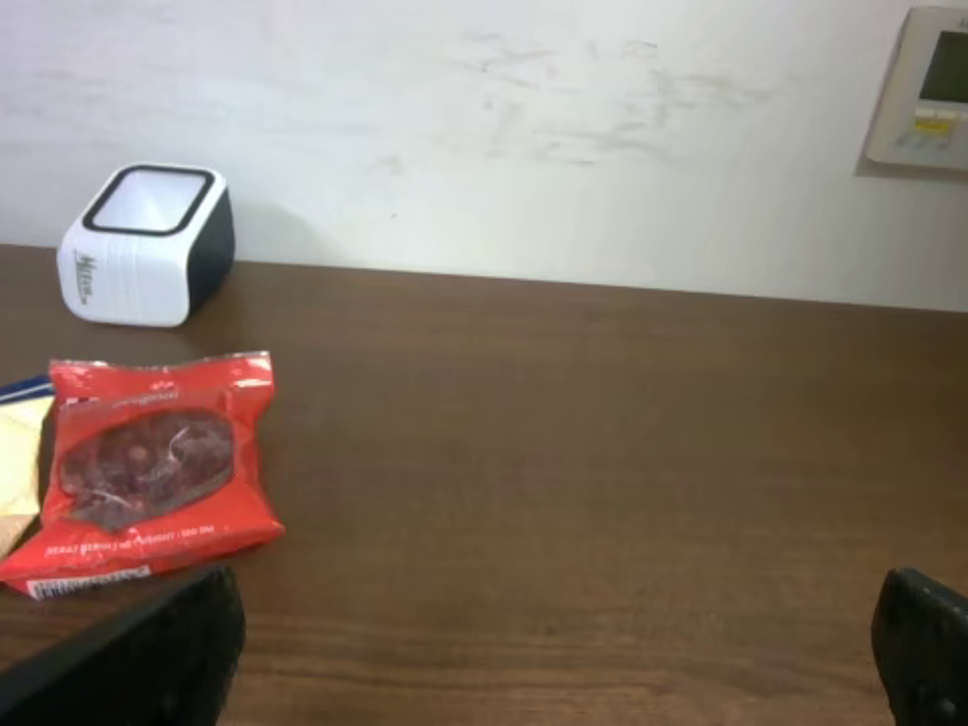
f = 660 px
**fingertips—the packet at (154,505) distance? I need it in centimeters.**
around 26.9 centimeters

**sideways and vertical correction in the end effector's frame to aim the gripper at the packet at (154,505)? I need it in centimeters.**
left 18.1 centimeters, then down 10.9 centimeters

